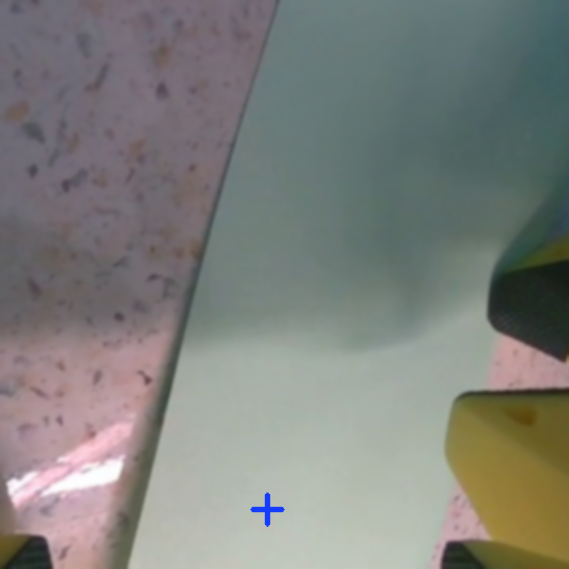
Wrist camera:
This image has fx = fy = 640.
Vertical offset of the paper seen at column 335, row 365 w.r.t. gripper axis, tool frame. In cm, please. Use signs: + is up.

0.7

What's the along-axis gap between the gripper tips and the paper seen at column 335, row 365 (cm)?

4.6

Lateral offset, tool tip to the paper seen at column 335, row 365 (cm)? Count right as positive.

1.8

